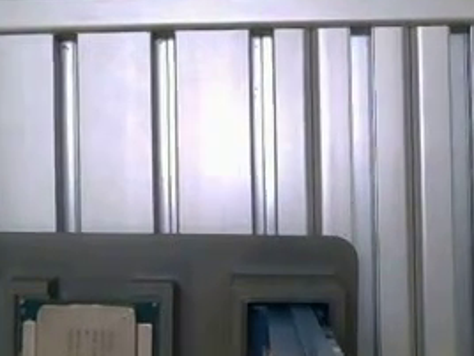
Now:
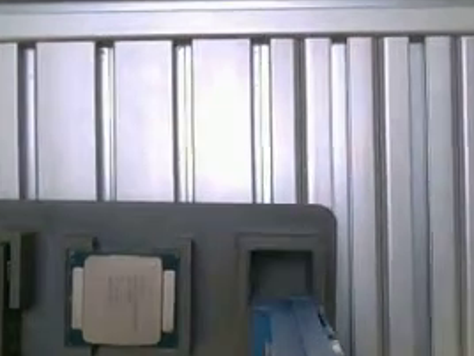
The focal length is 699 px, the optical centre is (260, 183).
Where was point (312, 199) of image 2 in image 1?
[327, 229]
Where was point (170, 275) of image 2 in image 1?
[146, 329]
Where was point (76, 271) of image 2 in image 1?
[27, 325]
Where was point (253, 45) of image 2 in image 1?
[253, 37]
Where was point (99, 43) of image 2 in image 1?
[60, 36]
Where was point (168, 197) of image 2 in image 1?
[147, 227]
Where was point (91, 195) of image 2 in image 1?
[49, 225]
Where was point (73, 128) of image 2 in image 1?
[27, 142]
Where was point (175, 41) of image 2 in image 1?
[155, 33]
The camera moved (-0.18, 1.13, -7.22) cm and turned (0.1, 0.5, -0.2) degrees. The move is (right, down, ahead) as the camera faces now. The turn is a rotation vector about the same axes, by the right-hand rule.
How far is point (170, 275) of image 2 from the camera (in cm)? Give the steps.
Same point in image 1: (146, 329)
Lens distortion: small
Without the rotation = (146, 329) rotated by (-0.1, -0.5, 0.2) degrees = (139, 330)
Shift in y = 330 − 275 = 55 px
Pixels from centre = 330 − 183 = 147 px
Depth = (focal length × move down − pixels from centre × move ahead) ÷ shift = (699 × 1.13 − 147 × (-7.22)) ÷ 55 = (789.87 − (-1061.34)) ÷ 55 = 1851.21 ÷ 55 = 33.7 cm
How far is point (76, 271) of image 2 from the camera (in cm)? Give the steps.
Same point in image 1: (27, 325)
Lens distortion: small
Without the rotation = (27, 325) rotated by (-0.1, -0.5, 0.2) degrees = (20, 326)
Shift in x = 20 − 76 = -56 px
Pixels from centre = 20 − 260 = -240 px
Depth = (focal length × move right − pixels from centre × move ahead) ÷ shift = (699 × (-0.18) − (-240) × (-7.22)) ÷ (-56) = (-125.82 − 1732.8) ÷ (-56) = -1858.62 ÷ (-56) = 33.2 cm
